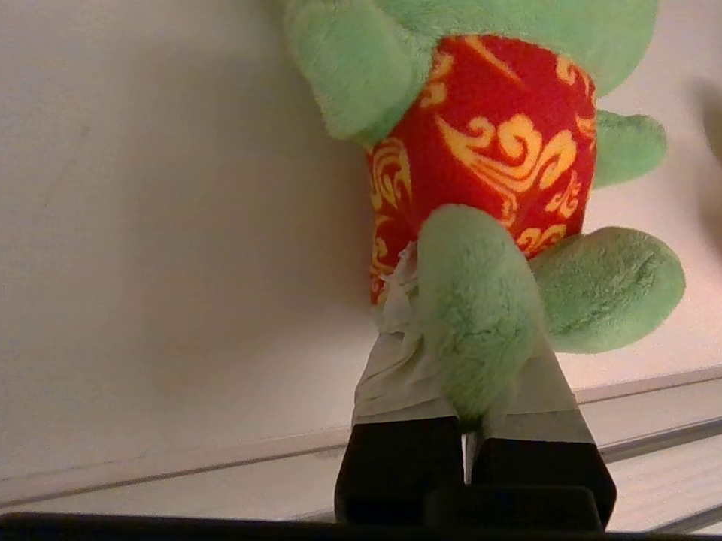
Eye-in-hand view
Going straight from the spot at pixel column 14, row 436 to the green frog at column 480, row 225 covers 13 centimeters.
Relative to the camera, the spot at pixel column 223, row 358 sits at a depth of 15 centimeters.
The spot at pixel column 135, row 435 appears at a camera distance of 14 centimeters.
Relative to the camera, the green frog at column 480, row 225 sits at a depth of 10 centimeters.
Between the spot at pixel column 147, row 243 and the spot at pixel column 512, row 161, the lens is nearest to the spot at pixel column 512, row 161.
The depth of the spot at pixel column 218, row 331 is 15 centimeters.
